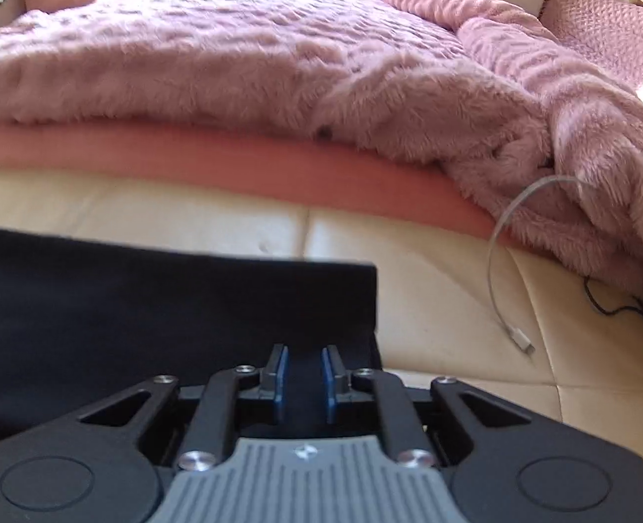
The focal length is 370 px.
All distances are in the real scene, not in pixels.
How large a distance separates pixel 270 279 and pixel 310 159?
0.619 ft

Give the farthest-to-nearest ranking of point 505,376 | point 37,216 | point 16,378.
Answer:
1. point 37,216
2. point 505,376
3. point 16,378

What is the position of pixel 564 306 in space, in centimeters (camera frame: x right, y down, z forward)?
(22.2, 4.0, 28.2)

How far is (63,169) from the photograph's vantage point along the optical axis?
12.49 inches

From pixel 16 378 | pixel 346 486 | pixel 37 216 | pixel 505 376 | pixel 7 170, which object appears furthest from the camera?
pixel 7 170

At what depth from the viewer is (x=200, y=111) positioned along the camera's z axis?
1.142 feet

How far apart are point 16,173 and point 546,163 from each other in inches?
22.24

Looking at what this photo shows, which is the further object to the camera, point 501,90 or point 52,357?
point 501,90

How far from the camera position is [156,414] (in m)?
0.068

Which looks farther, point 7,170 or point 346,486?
point 7,170

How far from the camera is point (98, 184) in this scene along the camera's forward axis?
306 mm

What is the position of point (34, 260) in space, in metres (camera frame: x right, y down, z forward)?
(-0.210, -0.002, 0.213)

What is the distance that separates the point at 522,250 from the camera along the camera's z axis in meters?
0.326

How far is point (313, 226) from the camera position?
0.306 m

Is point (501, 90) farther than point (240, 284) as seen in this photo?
Yes

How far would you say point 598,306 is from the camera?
0.281 metres

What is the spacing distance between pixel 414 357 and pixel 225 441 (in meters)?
0.187

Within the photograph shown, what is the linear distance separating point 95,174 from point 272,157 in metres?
0.184

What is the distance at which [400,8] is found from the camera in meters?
1.222

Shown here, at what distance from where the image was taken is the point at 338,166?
361 millimetres

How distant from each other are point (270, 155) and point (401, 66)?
6.48 inches

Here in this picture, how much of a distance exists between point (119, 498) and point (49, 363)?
18.1cm

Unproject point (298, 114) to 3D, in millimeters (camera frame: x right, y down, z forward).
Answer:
(-22, -150, 356)
